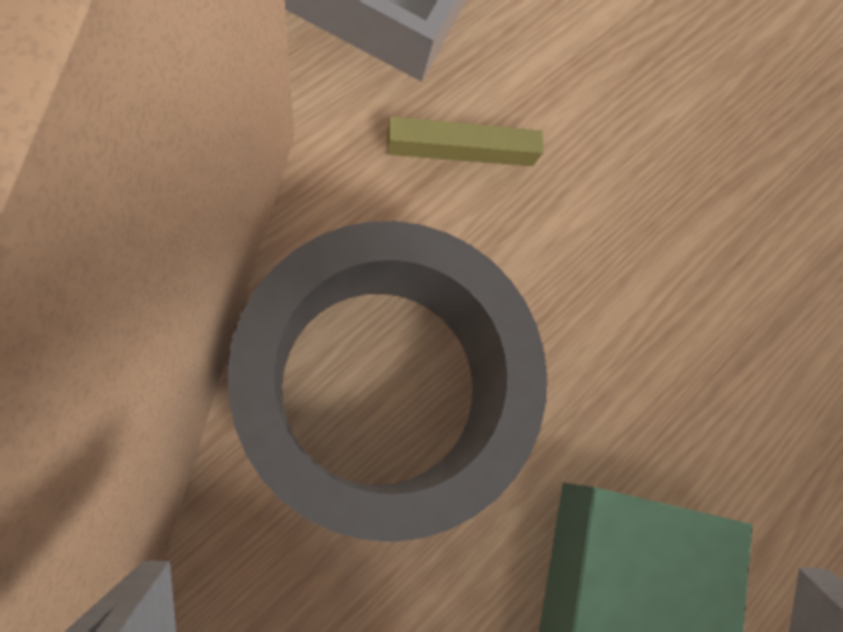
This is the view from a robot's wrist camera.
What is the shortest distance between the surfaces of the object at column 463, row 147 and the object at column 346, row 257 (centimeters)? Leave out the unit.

5

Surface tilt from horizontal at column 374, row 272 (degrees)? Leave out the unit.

90

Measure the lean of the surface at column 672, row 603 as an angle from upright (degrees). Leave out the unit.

90

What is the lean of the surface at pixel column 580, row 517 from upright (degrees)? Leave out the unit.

1

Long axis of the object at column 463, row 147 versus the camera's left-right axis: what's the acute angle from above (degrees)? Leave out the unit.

0

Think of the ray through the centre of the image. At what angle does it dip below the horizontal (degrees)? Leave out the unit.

75

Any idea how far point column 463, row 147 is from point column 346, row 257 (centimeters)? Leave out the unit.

9

